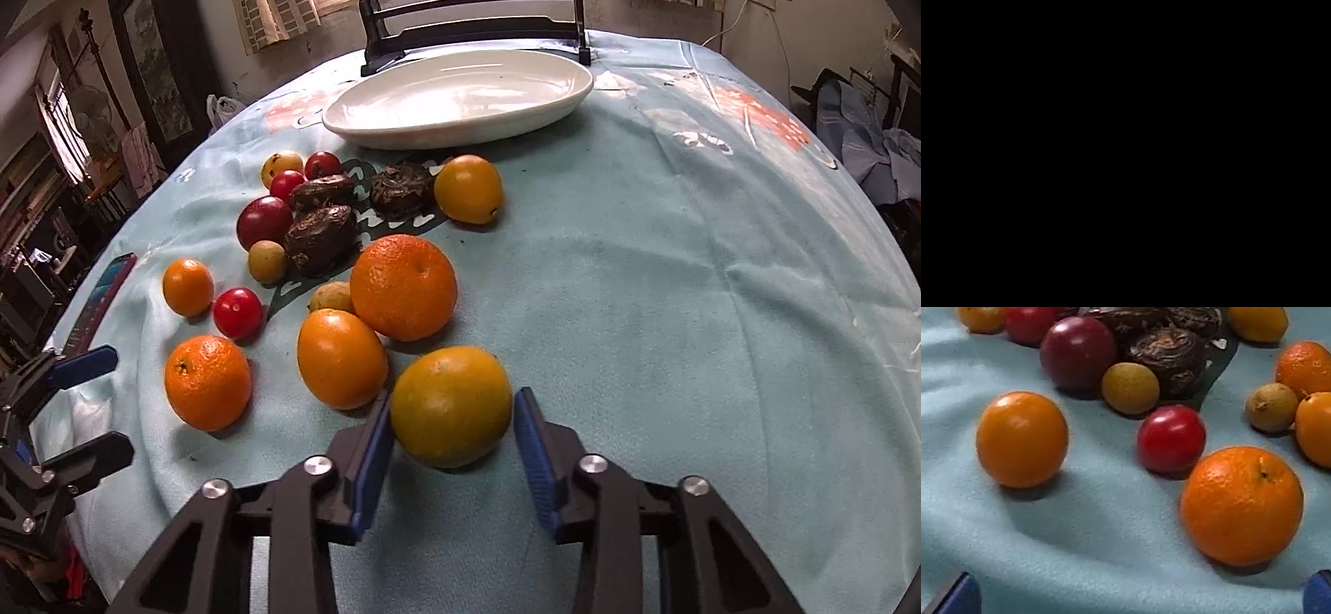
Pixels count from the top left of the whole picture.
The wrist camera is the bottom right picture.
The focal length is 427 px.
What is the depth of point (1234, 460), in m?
0.148
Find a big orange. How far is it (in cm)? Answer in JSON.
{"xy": [1242, 506], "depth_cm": 13.9}
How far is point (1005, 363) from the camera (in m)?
0.230
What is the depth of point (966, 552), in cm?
13.6
